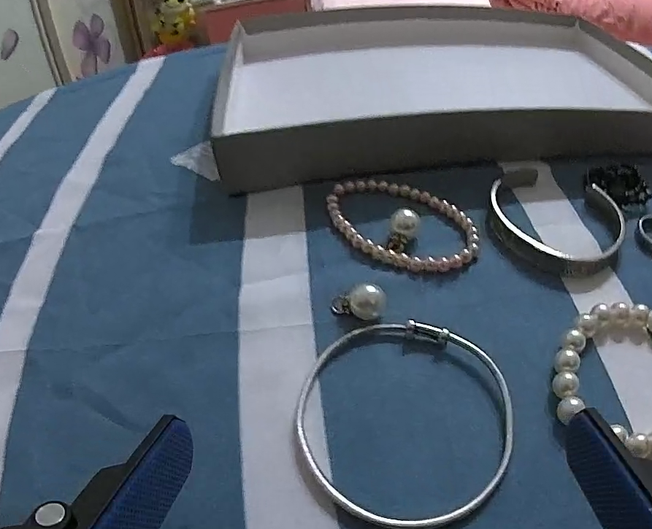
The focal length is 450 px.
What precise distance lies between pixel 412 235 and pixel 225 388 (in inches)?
3.73

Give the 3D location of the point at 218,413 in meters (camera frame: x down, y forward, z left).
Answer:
(0.048, 0.140, 0.036)

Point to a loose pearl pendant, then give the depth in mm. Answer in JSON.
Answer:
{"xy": [363, 300], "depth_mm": 156}

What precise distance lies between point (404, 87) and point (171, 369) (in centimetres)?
23.1

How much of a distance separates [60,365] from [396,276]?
5.56 inches

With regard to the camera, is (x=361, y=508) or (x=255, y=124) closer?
(x=361, y=508)

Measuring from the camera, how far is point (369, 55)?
331mm

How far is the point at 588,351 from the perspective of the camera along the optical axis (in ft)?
0.461

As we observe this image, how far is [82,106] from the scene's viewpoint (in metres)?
0.336

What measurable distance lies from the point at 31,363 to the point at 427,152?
0.204m

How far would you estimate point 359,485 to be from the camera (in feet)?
0.393

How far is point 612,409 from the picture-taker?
12.4cm

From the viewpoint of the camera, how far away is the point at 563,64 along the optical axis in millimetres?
318

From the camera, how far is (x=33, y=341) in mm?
166

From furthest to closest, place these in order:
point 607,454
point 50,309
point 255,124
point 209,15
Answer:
point 209,15 → point 255,124 → point 50,309 → point 607,454

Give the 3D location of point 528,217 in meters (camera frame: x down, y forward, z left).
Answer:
(-0.023, 0.191, -0.092)

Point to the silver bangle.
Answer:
(402, 422)

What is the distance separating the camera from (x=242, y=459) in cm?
12.8

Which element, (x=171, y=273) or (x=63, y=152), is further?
(x=63, y=152)

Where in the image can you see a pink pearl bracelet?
(402, 236)
